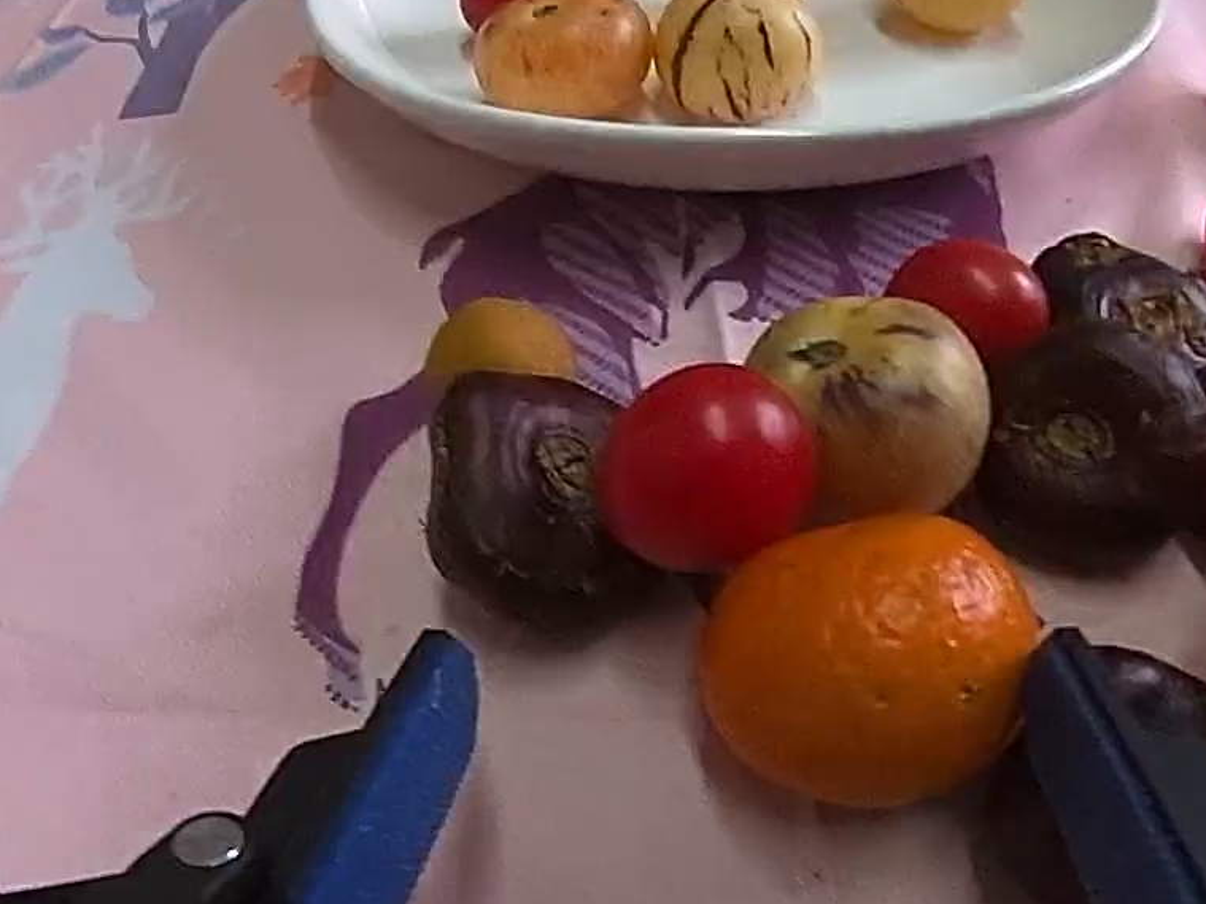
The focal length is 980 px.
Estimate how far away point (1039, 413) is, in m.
0.159
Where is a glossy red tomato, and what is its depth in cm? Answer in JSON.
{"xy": [703, 471], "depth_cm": 13.0}
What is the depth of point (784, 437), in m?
0.135
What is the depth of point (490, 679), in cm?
15.1
